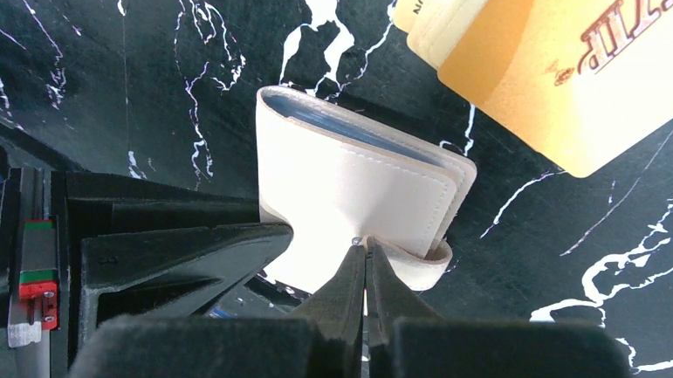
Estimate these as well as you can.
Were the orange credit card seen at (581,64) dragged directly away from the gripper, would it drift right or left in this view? Right
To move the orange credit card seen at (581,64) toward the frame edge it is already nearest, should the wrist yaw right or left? Left
